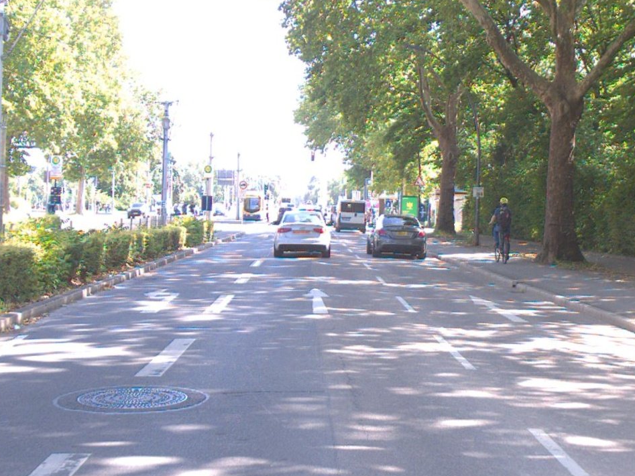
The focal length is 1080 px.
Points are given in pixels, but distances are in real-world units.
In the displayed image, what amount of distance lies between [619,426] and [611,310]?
912cm

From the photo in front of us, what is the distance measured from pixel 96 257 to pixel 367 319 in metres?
9.02

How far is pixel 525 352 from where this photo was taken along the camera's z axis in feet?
39.8

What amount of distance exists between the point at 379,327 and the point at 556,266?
14.3 meters

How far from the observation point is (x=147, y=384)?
362 inches

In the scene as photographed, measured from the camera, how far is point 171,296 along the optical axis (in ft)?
60.2

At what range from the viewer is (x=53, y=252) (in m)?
18.0

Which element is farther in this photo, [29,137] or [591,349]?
[29,137]

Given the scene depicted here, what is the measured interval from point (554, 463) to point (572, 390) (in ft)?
9.51

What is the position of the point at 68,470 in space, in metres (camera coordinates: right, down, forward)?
(-1.44, 1.28, 6.31)

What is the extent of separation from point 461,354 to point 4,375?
4649 mm

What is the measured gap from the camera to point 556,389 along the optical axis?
946 cm

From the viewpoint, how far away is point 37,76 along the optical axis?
57.9m

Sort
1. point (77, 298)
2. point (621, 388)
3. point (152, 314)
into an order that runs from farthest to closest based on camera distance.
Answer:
point (77, 298), point (152, 314), point (621, 388)

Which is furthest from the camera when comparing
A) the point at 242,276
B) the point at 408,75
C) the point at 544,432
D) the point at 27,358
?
the point at 408,75

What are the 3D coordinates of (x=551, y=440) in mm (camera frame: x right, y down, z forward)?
(1586, 1310, 7339)

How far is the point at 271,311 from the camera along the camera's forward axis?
1583 cm

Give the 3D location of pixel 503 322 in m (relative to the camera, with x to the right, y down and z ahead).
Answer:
(2.64, 1.13, 15.30)

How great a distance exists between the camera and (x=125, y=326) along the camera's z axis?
13949 mm

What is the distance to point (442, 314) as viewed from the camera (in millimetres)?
16189

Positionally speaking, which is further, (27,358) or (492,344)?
(492,344)

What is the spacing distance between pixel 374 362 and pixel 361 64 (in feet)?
143

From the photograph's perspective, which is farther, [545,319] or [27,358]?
[545,319]
